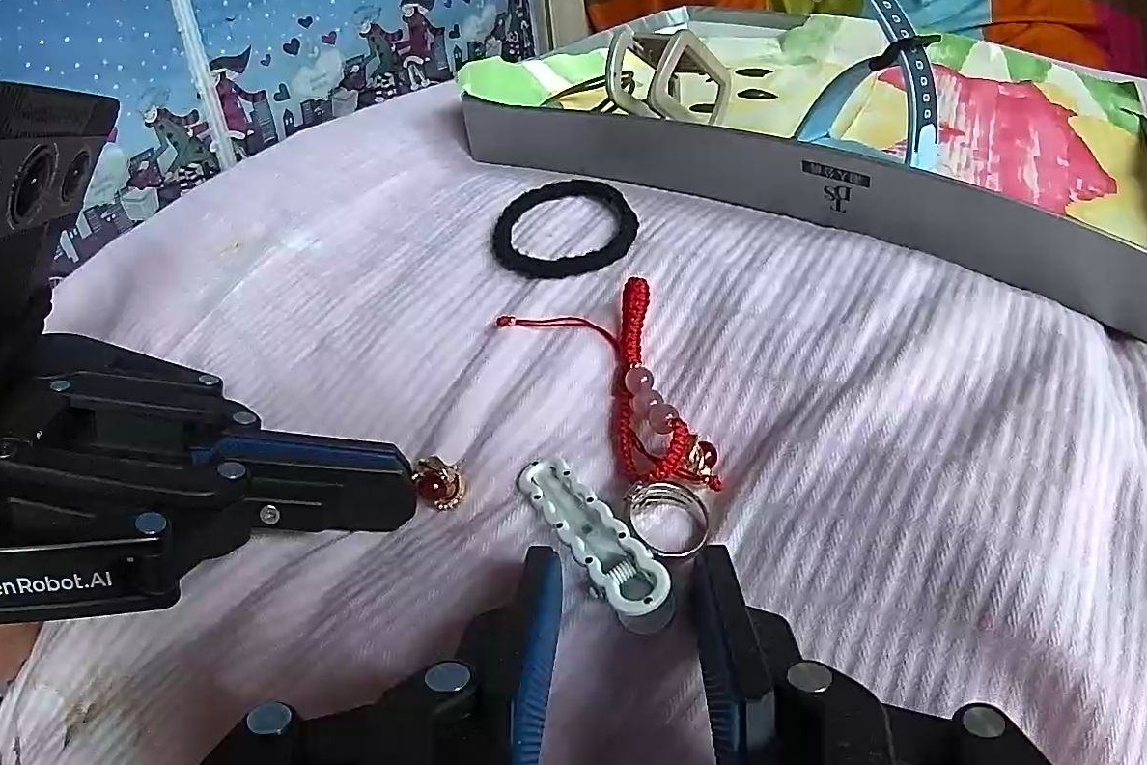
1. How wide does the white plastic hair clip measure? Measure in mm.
13 millimetres
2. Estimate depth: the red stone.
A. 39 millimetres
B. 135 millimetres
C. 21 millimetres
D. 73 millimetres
B
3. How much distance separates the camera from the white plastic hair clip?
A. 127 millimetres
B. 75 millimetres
A
